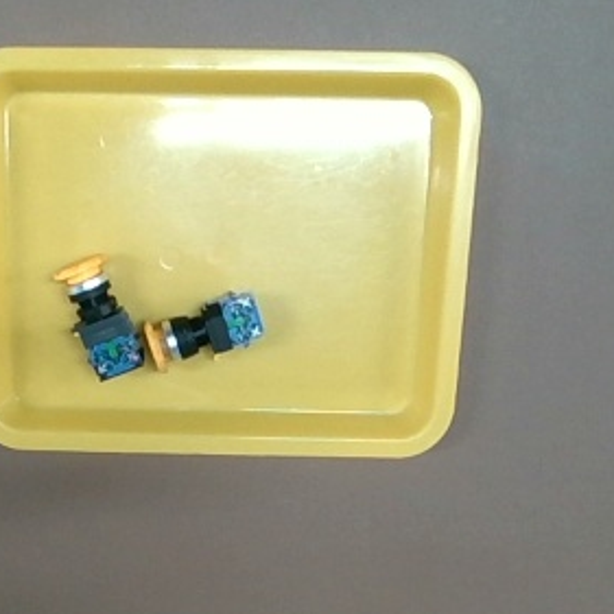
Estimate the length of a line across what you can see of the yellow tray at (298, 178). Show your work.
True size ~ 26.2 cm
Edges: (213, 453), (220, 51)
Apparent size = sqrt((220 - 213)**2 + (453 - 51)**2) = 402 px
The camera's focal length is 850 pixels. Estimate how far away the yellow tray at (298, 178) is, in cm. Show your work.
Depth = focal length * true size / apparent size = 850 * 26.2 / 402 = 55.4 cm
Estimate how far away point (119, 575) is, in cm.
63.9
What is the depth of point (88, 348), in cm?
57.1
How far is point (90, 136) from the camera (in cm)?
56.5
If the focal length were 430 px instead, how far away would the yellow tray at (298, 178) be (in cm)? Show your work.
Depth = focal length * true size / apparent size = 430 * 26.2 / 402 = 28.0 cm
